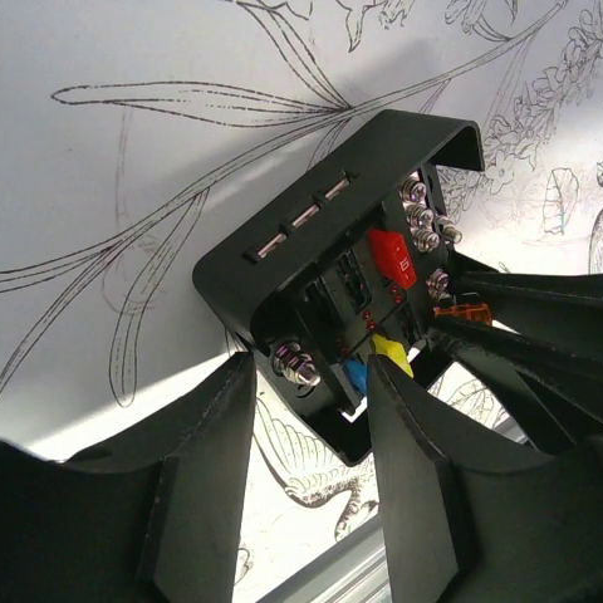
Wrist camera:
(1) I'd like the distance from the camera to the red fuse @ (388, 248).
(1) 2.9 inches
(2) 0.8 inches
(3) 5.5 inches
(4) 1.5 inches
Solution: 3
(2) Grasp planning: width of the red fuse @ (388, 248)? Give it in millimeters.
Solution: 10 millimeters
